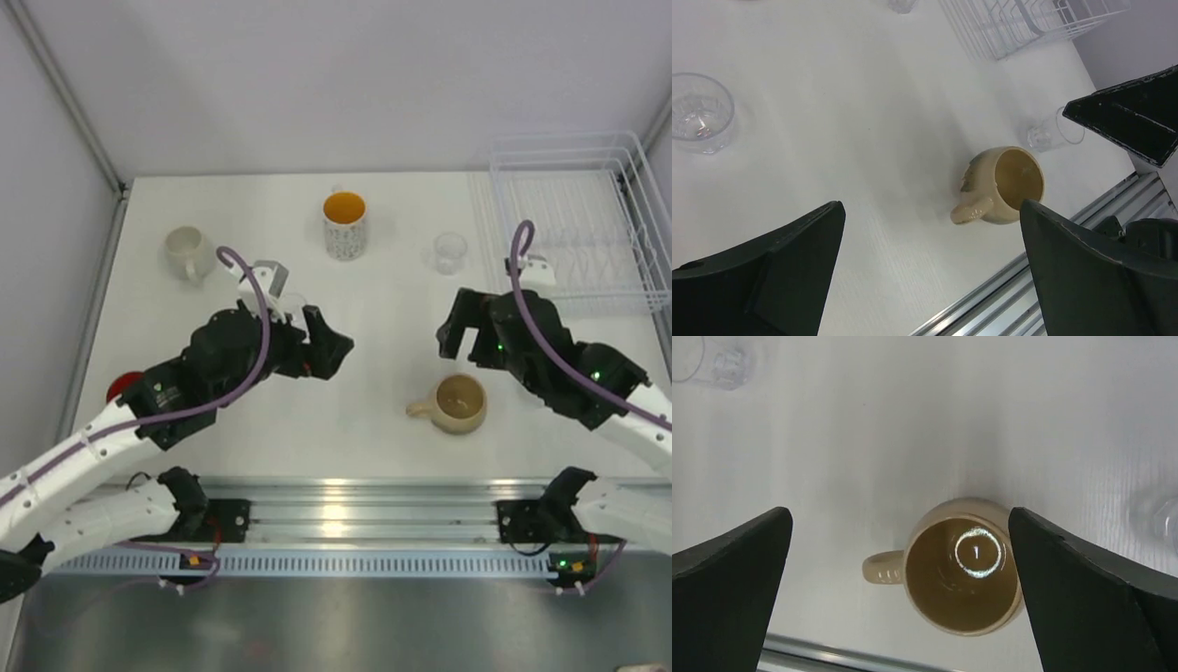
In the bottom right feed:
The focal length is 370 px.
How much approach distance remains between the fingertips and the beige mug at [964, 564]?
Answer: 0.062 metres
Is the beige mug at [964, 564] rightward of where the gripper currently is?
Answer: yes
